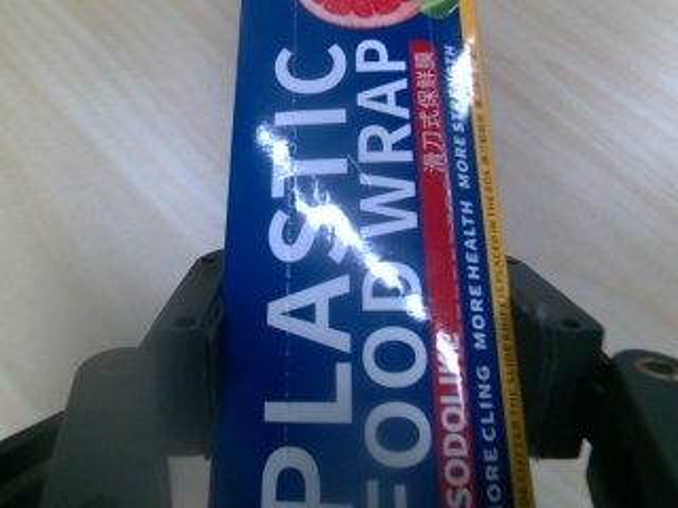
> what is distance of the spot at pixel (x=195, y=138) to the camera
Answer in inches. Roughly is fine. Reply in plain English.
About 6 in.
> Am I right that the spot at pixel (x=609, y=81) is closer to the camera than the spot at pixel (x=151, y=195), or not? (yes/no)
no
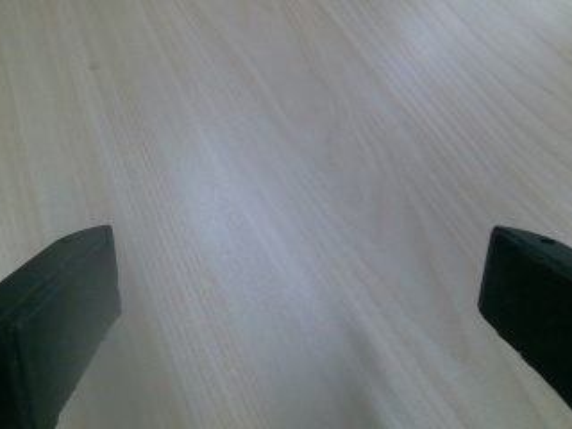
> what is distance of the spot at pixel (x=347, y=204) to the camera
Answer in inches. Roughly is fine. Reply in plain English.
About 7 in.
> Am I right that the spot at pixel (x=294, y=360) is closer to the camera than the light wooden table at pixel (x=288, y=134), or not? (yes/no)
yes
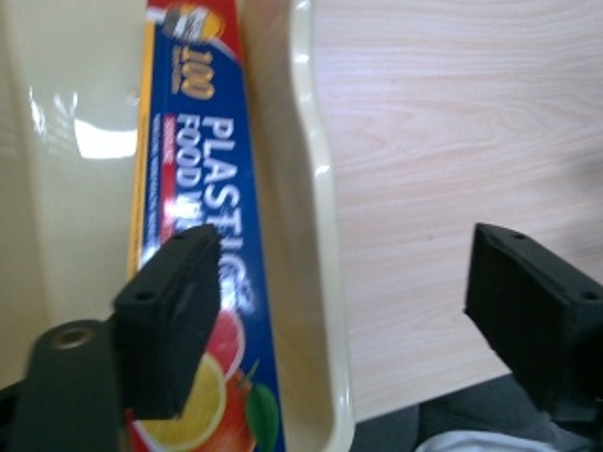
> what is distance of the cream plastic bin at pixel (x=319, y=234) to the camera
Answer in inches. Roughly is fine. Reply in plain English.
About 7 in.
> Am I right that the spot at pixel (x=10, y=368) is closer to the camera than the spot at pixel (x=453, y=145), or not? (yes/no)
yes
